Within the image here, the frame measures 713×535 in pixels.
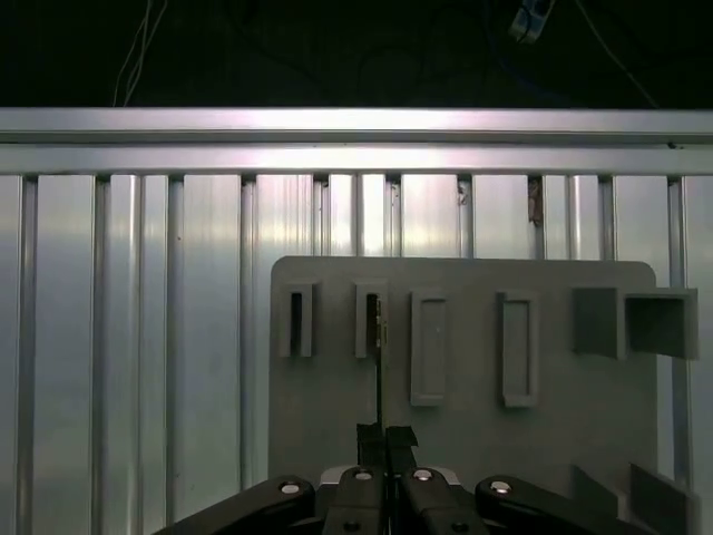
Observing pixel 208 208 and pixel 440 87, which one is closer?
pixel 208 208

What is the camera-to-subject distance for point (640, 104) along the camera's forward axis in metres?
1.114

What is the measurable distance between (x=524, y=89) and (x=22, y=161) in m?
1.131

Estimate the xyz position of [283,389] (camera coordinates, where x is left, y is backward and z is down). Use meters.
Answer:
(0.037, -0.232, 0.061)

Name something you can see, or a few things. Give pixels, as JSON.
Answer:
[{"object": "ram", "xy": [379, 369]}]

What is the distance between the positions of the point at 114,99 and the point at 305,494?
4.099 feet

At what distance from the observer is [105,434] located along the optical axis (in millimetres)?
236

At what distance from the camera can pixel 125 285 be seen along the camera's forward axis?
0.239 m

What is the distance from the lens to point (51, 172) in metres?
0.241

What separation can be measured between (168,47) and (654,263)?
1202 millimetres

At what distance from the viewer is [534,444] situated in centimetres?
23.2

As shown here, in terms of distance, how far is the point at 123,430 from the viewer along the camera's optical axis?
0.773 ft

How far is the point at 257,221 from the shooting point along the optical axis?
24.3cm

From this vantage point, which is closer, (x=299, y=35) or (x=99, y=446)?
(x=99, y=446)

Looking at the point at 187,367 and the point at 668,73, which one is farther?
the point at 668,73

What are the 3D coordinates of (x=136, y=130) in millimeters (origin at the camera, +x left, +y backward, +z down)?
(120, -241, -79)

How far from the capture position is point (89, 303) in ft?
0.779

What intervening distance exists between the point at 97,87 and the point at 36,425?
1.125 m
